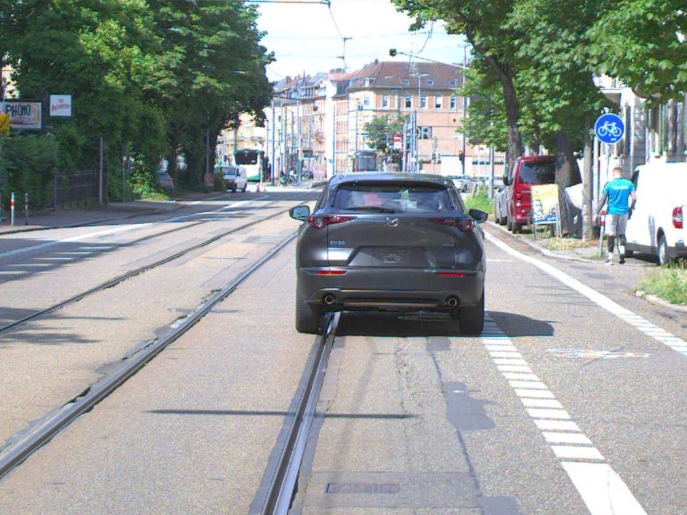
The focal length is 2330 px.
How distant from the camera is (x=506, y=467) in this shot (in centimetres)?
1232

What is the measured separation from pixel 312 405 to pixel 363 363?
3.47m

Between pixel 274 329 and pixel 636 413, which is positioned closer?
pixel 636 413

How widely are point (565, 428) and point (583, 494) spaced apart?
3108mm

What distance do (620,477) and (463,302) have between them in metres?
9.00

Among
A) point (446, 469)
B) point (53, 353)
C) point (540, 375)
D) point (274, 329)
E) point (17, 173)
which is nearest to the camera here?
point (446, 469)

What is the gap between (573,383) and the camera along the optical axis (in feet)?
57.7

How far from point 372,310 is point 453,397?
16.4 ft

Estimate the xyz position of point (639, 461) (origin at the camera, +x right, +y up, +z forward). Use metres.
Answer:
(1.63, -1.12, 12.86)

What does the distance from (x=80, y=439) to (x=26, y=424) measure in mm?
779

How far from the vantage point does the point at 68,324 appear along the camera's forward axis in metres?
23.1

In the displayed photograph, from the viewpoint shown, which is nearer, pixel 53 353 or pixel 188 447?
pixel 188 447

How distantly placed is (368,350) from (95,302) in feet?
24.1

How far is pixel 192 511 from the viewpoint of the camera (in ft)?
34.4

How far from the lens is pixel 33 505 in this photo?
1065 cm

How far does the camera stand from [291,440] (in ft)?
44.2

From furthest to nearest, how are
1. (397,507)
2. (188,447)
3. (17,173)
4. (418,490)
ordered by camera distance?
(17,173), (188,447), (418,490), (397,507)

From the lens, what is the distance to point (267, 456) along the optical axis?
12.8 meters

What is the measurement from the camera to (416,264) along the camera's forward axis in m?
21.1

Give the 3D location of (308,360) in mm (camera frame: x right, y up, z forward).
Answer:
(-283, -838, 19143)

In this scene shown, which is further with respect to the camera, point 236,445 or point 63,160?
point 63,160

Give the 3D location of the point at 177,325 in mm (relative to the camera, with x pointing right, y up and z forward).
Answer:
(-1650, -662, 23130)

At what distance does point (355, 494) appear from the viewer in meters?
11.2
